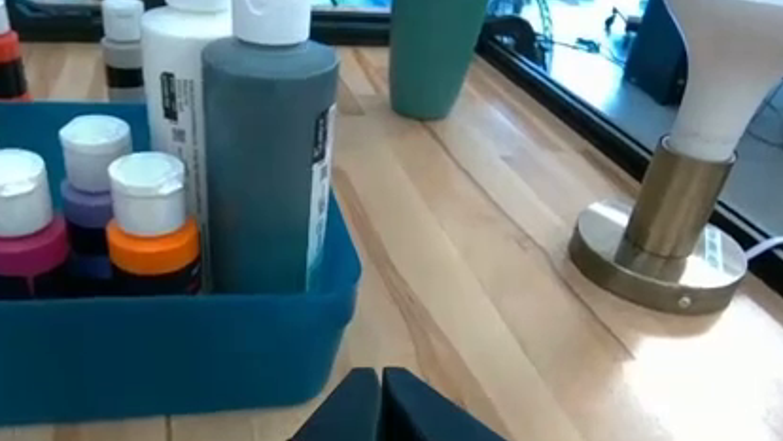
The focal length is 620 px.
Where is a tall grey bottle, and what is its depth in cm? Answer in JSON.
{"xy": [267, 69], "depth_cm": 20.4}
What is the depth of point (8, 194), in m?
0.21
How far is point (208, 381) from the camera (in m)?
0.25
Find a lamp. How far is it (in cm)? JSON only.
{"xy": [766, 12], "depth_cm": 25.6}
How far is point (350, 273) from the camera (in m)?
0.24
